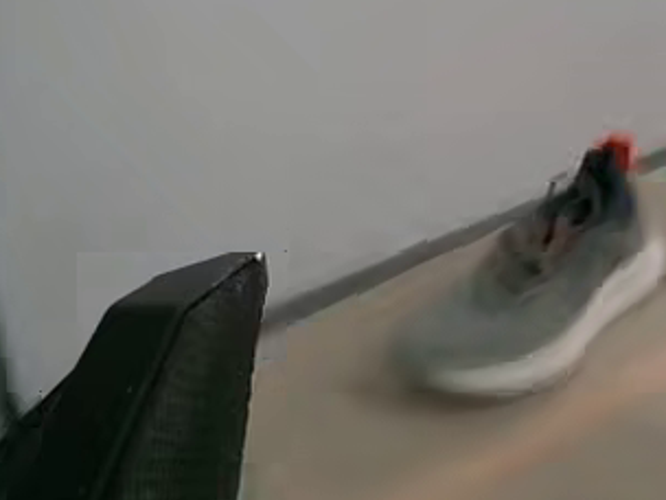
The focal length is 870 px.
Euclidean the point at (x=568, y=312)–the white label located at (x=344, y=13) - Not found
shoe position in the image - (x=533, y=290)
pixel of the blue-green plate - Not found
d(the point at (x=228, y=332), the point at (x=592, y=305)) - 55 cm
